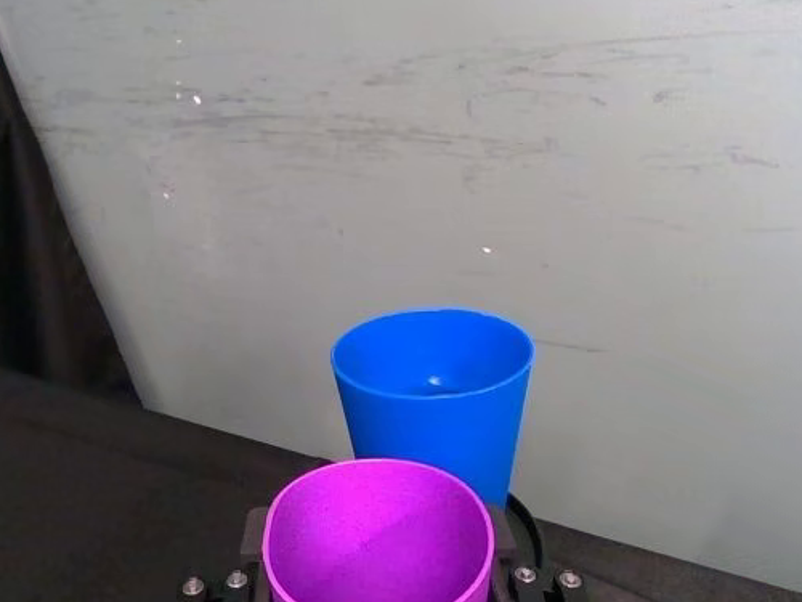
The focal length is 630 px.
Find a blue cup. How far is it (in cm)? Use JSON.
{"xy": [432, 379], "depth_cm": 22.6}
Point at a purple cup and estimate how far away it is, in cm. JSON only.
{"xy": [379, 546], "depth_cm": 16.4}
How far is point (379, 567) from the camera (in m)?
0.165
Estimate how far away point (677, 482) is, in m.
0.607
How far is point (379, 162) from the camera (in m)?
0.604
